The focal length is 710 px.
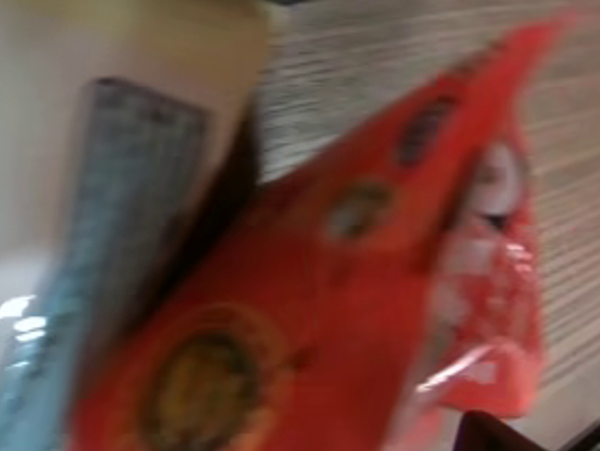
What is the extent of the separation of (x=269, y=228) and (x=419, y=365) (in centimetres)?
3.1

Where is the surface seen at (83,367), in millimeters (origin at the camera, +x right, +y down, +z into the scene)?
(-34, 23, 108)

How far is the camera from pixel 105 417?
10.3 centimetres

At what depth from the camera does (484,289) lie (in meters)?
0.100

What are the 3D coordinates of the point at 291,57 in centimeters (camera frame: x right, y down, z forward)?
(-0.2, -3.4, 14.2)

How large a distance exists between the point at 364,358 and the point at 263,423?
1.5 centimetres

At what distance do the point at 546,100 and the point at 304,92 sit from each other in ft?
0.330

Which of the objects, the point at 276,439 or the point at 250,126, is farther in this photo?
the point at 250,126

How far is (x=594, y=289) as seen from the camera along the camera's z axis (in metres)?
0.332

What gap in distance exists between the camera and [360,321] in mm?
92

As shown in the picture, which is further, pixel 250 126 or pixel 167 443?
pixel 250 126

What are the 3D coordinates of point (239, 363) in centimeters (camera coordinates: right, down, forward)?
(-0.9, 1.9, 9.7)

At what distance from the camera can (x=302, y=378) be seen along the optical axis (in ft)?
0.301

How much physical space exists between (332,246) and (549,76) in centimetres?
14.0

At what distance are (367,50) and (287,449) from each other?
97mm

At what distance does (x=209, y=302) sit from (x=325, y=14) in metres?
0.069

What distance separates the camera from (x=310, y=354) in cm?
9.3

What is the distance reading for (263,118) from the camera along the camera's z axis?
14.5cm

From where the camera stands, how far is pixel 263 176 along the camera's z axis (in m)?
0.154

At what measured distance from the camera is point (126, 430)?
3.94 inches
